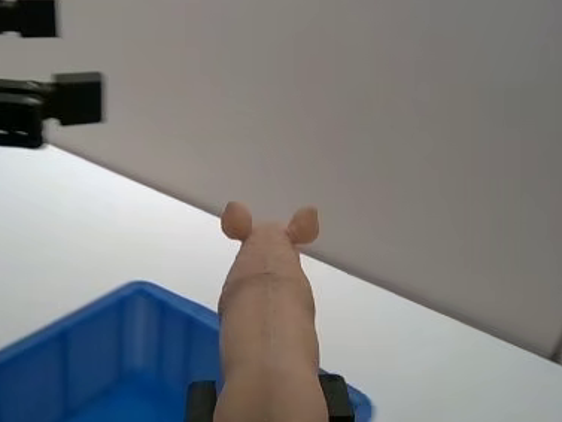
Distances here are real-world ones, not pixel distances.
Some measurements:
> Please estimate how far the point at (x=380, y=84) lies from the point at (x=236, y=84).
0.148 m
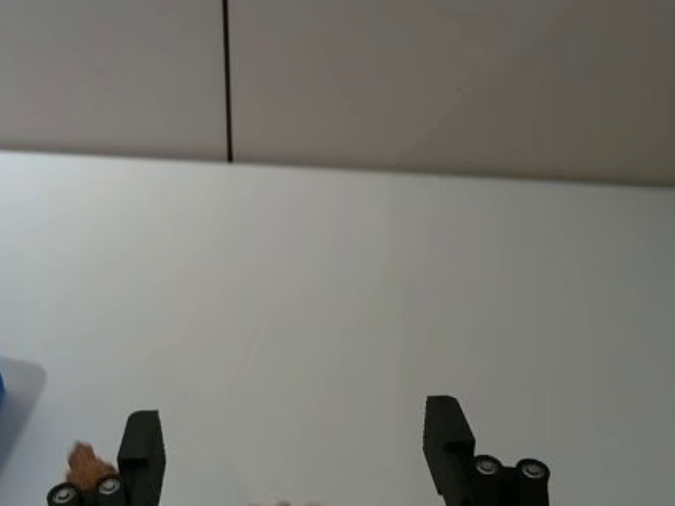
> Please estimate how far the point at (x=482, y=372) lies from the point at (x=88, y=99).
0.362 m
